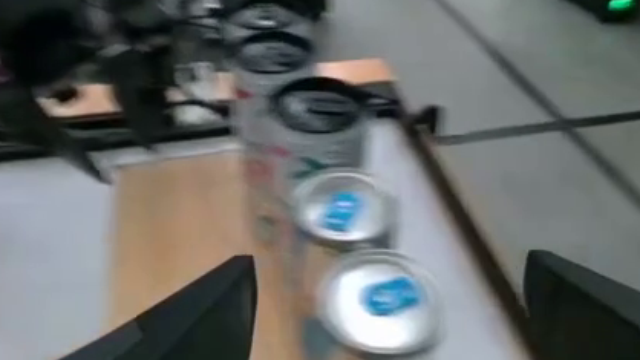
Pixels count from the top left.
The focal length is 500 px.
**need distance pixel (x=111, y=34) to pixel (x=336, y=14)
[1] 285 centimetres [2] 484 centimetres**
[1] 285 centimetres

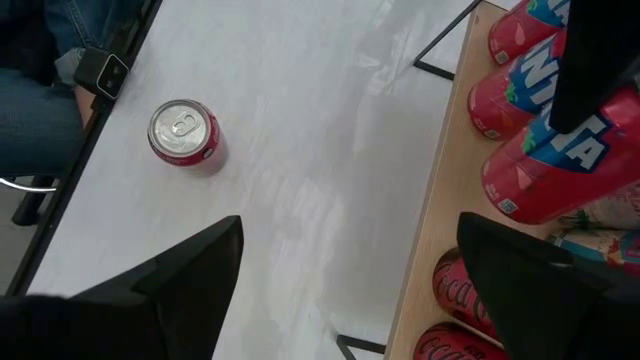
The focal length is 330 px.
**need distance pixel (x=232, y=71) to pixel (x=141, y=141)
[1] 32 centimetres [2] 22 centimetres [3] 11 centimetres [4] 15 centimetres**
[4] 15 centimetres

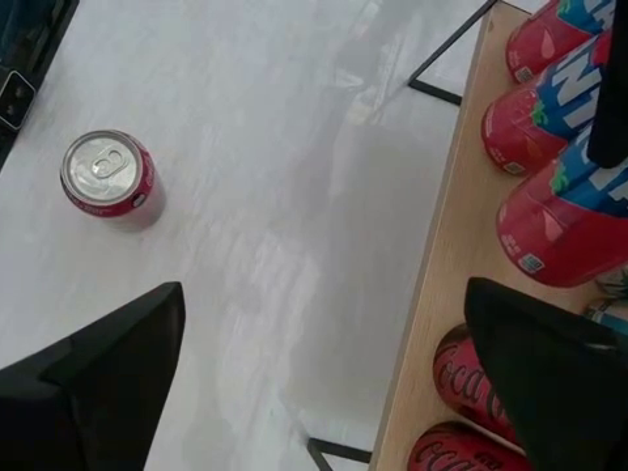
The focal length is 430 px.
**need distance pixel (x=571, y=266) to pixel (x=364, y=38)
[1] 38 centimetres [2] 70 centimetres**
[1] 38 centimetres

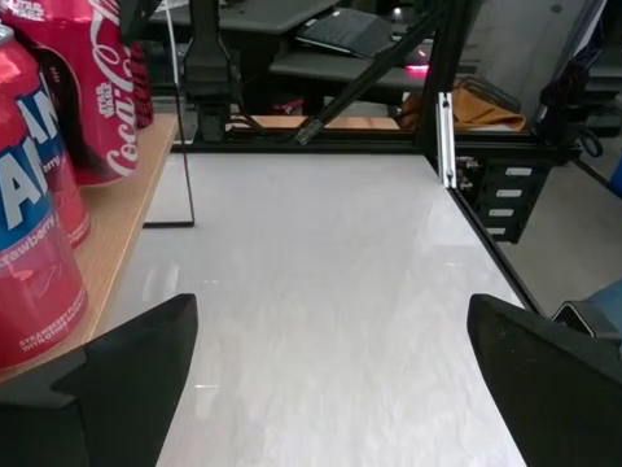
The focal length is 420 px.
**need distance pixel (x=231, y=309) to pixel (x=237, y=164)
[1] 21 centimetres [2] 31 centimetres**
[2] 31 centimetres

